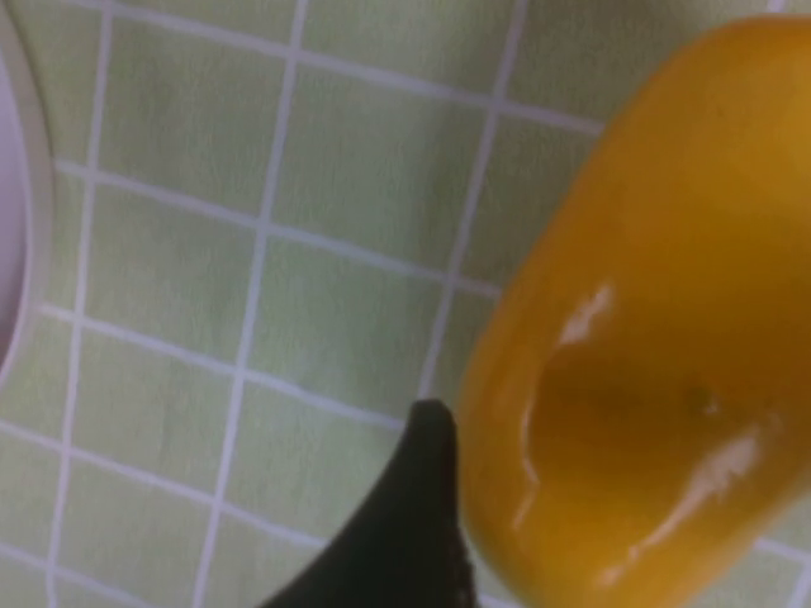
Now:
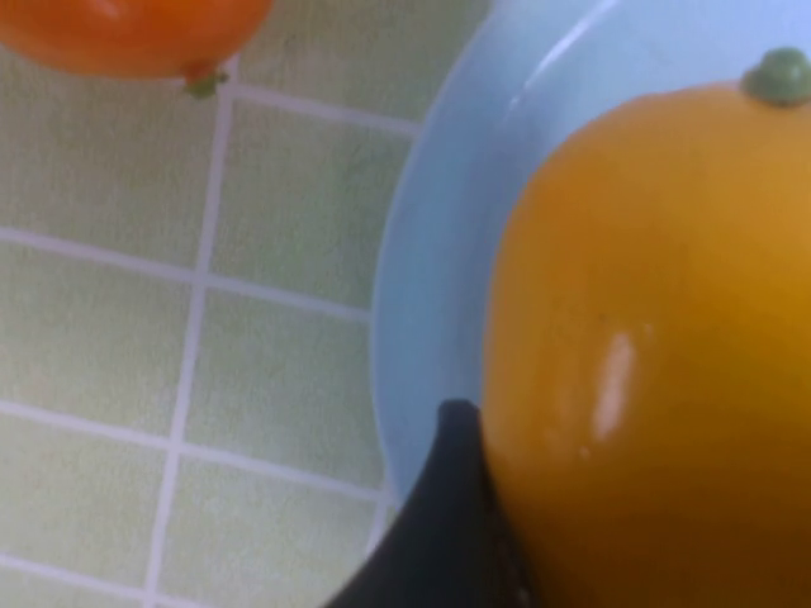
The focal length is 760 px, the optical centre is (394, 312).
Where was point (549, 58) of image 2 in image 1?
out of view
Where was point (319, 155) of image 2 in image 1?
out of view
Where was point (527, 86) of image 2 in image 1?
out of view
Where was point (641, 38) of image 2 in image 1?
out of view
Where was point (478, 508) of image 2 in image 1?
on the gripper
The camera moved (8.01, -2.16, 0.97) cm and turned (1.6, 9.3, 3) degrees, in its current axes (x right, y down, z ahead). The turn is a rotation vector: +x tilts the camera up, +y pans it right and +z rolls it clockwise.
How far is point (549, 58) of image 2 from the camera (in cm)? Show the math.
Match in image 1: out of view, so can't triangulate
Depth by eye ~ 14.0 cm
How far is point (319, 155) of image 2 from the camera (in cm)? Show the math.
Match in image 1: out of view, so can't triangulate
Depth by eye ~ 14.8 cm
